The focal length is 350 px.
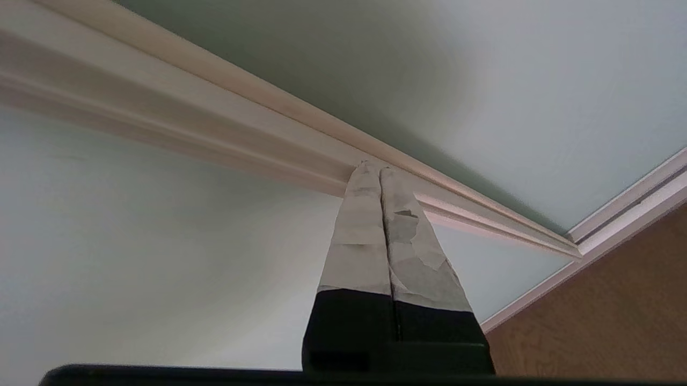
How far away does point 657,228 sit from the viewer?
0.625 m

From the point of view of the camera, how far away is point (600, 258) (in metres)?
0.660

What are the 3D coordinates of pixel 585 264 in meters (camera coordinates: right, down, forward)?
(0.466, 0.133, 0.660)

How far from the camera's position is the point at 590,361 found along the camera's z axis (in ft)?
2.044

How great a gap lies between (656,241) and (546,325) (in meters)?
0.249

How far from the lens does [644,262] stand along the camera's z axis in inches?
24.50

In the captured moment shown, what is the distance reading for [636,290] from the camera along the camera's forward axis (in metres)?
0.617

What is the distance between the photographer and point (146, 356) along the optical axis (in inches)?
15.49

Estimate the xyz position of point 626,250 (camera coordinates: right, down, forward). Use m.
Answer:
(0.532, 0.104, 0.643)

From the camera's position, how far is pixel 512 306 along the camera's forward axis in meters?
0.700

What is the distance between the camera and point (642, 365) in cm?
58.1

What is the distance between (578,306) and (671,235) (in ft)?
0.658

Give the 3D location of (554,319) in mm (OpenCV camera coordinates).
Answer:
(416, 246, 677)

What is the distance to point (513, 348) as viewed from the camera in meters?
0.701
